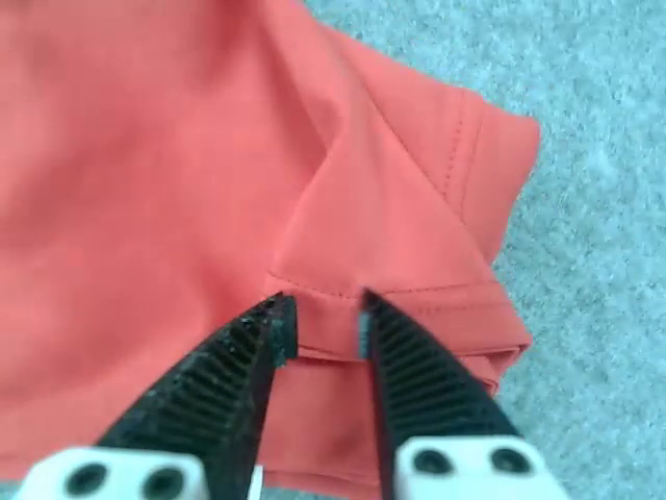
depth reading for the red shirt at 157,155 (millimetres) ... 152
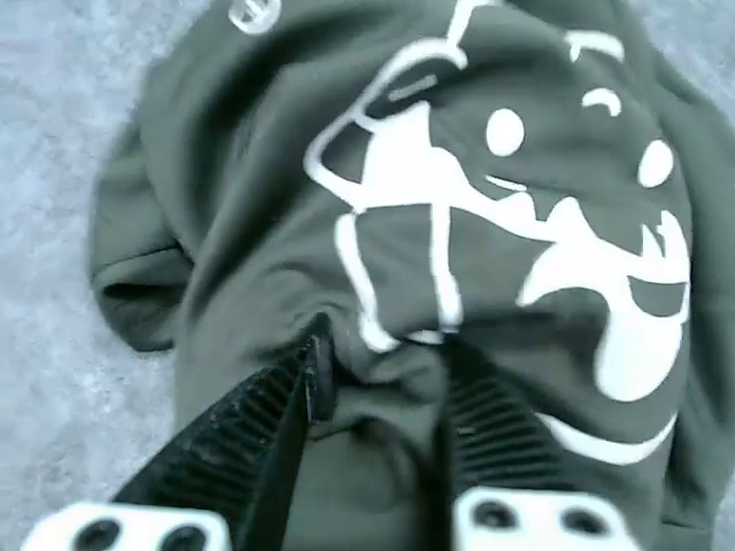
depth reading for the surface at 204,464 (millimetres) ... 90
